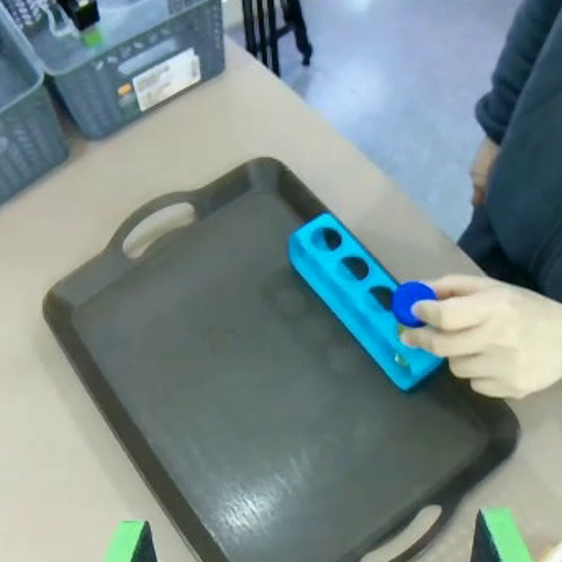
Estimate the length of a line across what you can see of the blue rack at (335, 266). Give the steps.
True span ≈ 17.2 cm
Edges: (303, 227), (430, 373)
Span in pixels = √((430 - 303)² + (373 - 227)²) = 194 px
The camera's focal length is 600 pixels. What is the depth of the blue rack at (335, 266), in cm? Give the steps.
Distance from the camera = focal length × true span / span in pixels = 600 × 17.2 / 194 = 53.2 cm
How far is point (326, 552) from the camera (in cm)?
47.9
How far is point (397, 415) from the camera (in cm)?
51.9
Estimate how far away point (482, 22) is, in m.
2.005
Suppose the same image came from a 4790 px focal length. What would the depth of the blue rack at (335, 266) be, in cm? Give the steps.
Distance from the camera = focal length × true span / span in pixels = 4790 × 17.2 / 194 = 424.7 cm
